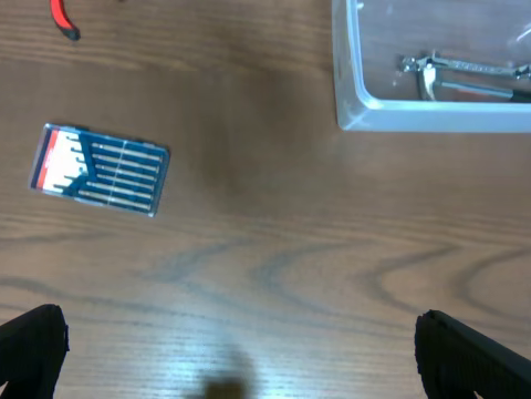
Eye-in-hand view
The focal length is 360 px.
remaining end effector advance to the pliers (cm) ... 36
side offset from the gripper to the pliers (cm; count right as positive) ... -19
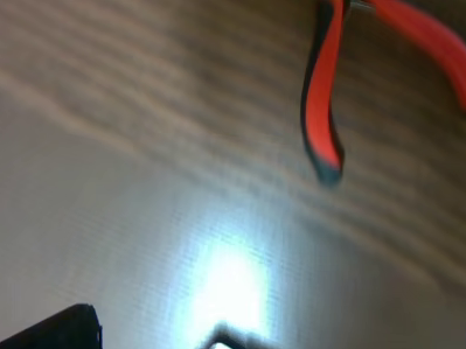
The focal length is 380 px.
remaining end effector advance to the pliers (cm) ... 11
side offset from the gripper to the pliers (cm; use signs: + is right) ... +6
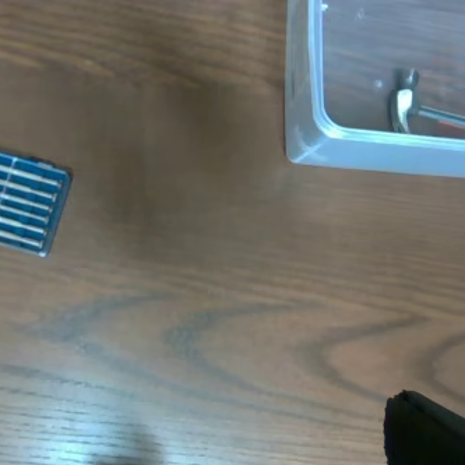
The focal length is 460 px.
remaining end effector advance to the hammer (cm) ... 34
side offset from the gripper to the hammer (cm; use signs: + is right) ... +21
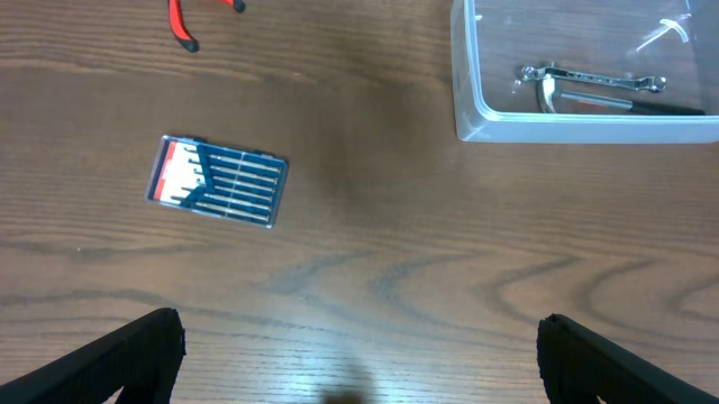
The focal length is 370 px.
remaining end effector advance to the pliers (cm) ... 36
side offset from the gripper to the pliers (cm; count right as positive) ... -19
